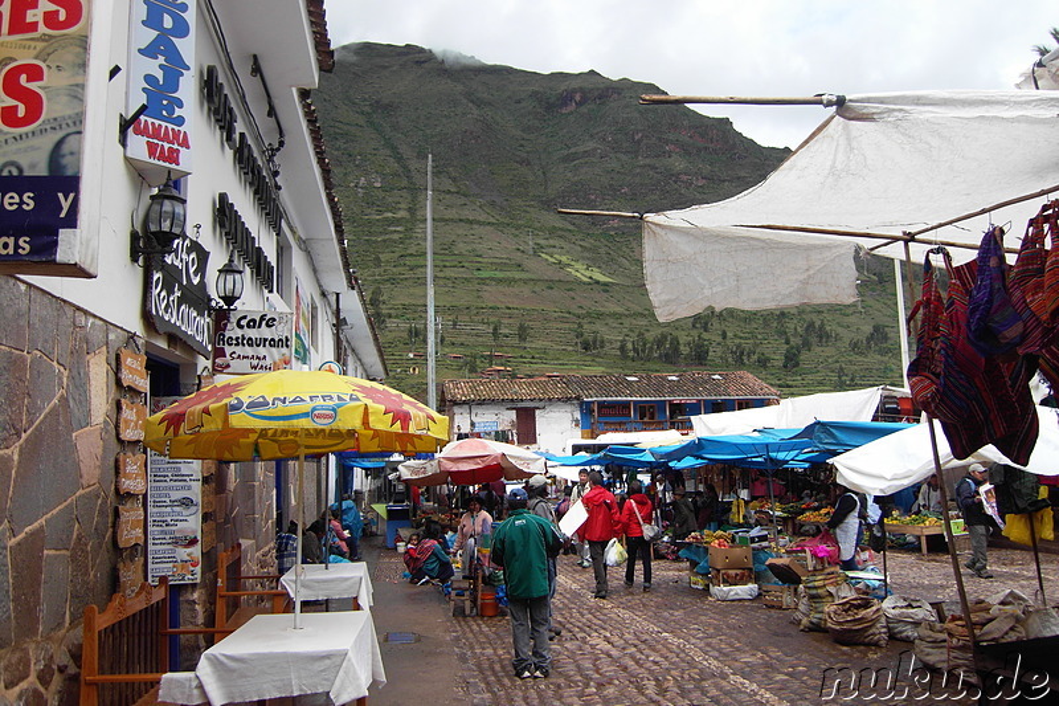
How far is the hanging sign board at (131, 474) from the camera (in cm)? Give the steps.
Opposite edges: (131, 453), (131, 495)
Real size ≈ 27.6 cm
Size in pixels = 495 - 453 = 42 px
Focal length ≈ 860 px
Distance = focal length × real size / size in pixels = 860 × 27.6 / 42 = 565.1 cm
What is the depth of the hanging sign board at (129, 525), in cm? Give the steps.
Opposite edges: (130, 501), (130, 547)
Real size ≈ 29.6 cm
Size in pixels = 547 - 501 = 46 px
Distance = focal length × real size / size in pixels = 860 × 29.6 / 46 = 553.4 cm
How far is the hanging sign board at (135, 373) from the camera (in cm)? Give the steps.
Opposite edges: (132, 350), (132, 390)
Real size ≈ 26.0 cm
Size in pixels = 390 - 350 = 40 px
Distance = focal length × real size / size in pixels = 860 × 26.0 / 40 = 559.0 cm
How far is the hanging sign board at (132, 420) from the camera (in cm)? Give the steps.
Opposite edges: (128, 400), (128, 442)
Real size ≈ 27.5 cm
Size in pixels = 442 - 400 = 42 px
Distance = focal length × real size / size in pixels = 860 × 27.5 / 42 = 563.1 cm
